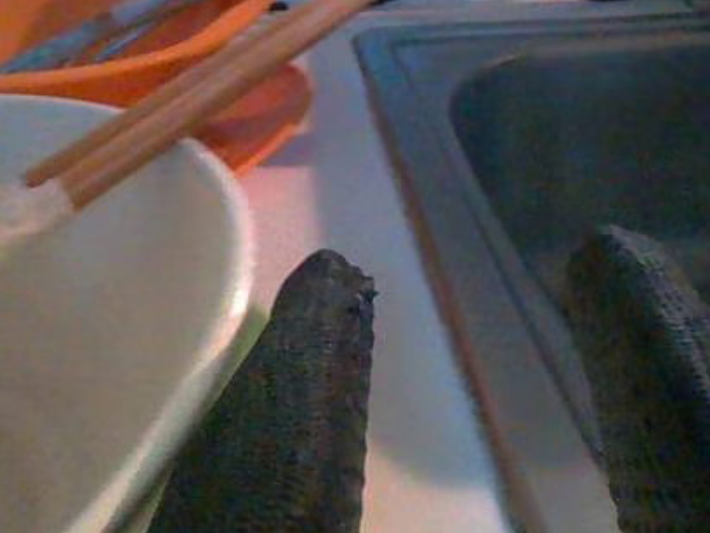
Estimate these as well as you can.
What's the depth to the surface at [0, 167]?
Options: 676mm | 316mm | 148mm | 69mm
148mm
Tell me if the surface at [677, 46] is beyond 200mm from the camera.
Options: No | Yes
Yes
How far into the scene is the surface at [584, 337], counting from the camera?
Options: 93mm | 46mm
93mm
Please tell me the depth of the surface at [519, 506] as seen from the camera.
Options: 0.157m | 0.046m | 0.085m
0.157m
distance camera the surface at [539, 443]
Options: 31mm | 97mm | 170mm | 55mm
170mm
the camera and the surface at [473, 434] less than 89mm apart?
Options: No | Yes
No
